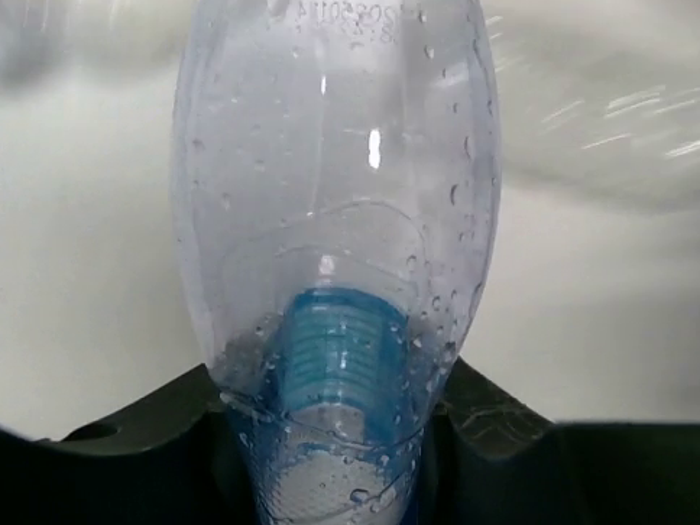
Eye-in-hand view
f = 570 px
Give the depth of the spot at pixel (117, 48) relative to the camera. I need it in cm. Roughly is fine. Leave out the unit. 23
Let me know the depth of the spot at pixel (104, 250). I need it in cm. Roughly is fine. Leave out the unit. 25
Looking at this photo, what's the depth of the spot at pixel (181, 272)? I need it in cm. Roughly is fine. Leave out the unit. 26
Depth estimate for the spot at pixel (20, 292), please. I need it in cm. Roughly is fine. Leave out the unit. 25
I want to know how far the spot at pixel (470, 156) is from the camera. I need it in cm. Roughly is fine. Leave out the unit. 27
